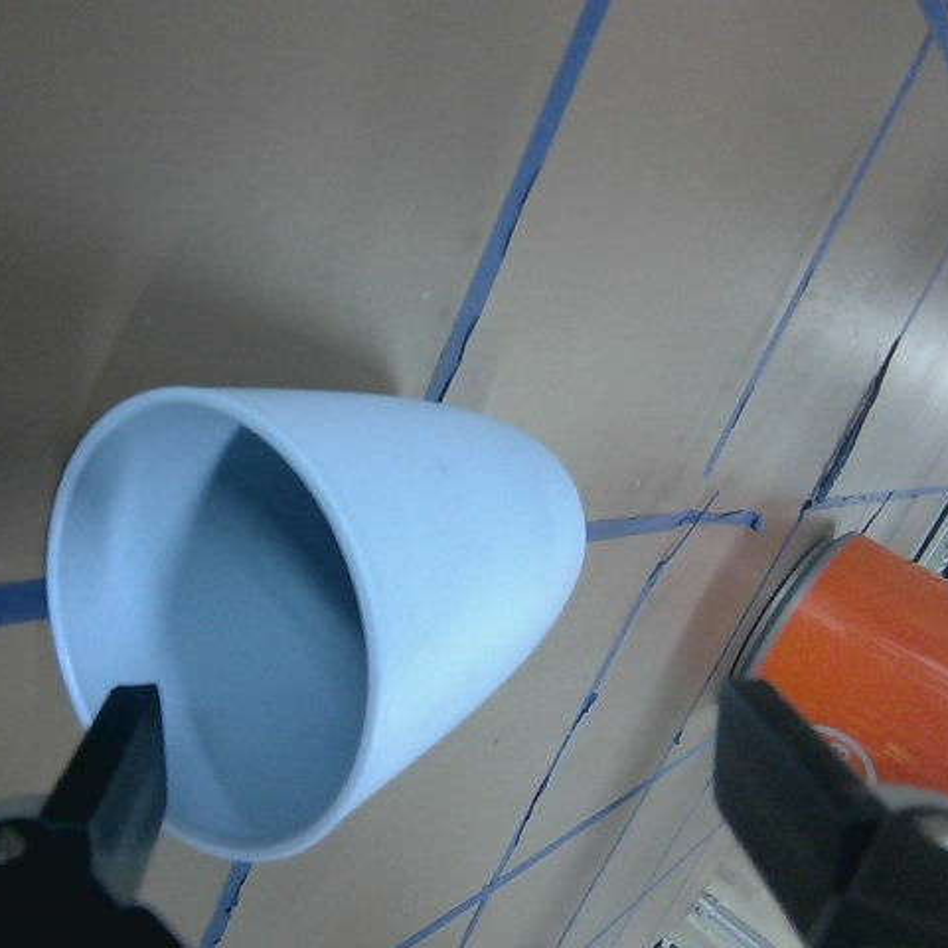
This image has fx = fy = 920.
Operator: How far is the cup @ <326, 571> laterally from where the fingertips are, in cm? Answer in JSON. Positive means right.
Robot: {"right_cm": -2.4}
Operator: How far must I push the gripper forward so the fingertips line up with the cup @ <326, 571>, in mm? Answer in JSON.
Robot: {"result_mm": 74}
